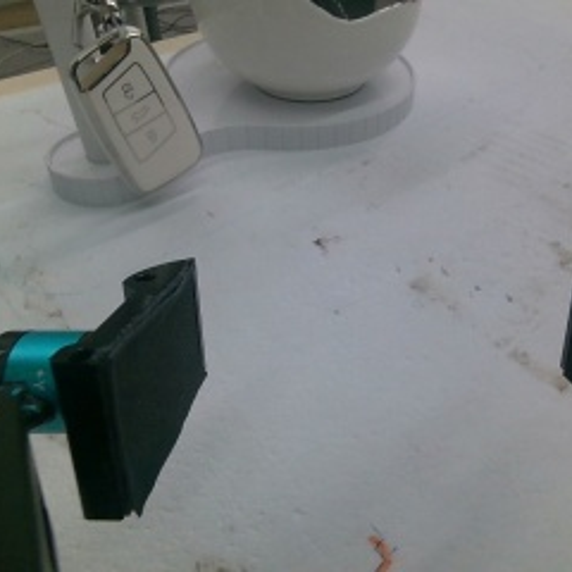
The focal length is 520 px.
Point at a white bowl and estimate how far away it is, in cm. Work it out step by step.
Pixel: (308, 53)
Edges: (213, 50), (401, 50)
Apparent size = 401 - 213 = 188 px
Physical size ≈ 10.9 cm
Depth = focal length * physical size / apparent size = 520 * 10.9 / 188 = 30.1 cm
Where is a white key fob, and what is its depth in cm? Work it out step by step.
Pixel: (139, 117)
Edges: (100, 40), (170, 180)
Apparent size = sqrt((170 - 100)^2 + (180 - 40)^2) = 157 px
Physical size ≈ 6.7 cm
Depth = focal length * physical size / apparent size = 520 * 6.7 / 157 = 22.2 cm
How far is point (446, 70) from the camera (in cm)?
39.9
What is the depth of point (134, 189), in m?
0.253
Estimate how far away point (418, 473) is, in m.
0.166
